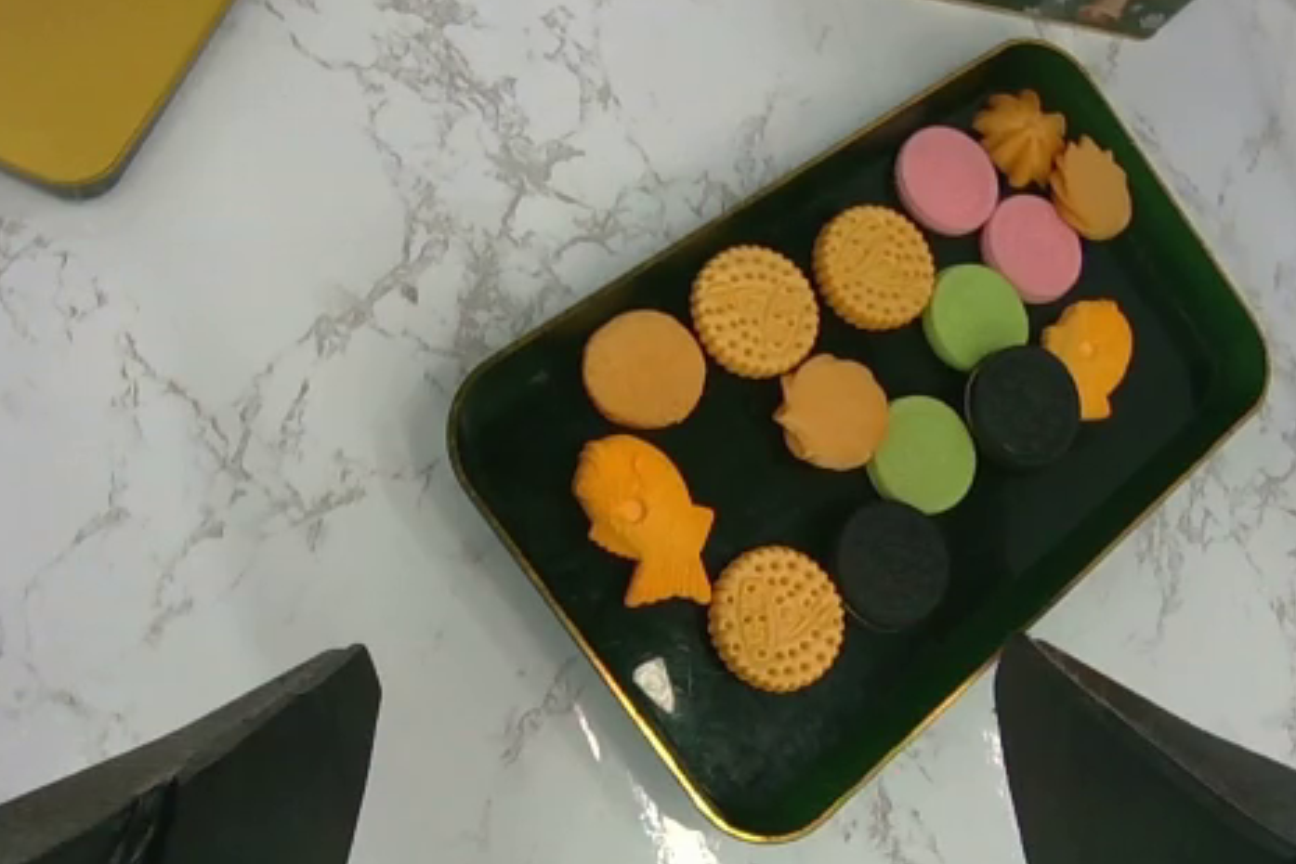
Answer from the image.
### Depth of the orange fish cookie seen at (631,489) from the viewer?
roughly 351 mm

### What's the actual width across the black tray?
roughly 182 mm

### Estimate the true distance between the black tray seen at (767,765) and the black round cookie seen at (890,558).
roughly 83 mm

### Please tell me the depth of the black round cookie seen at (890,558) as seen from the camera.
roughly 383 mm

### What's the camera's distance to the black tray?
roughly 368 mm

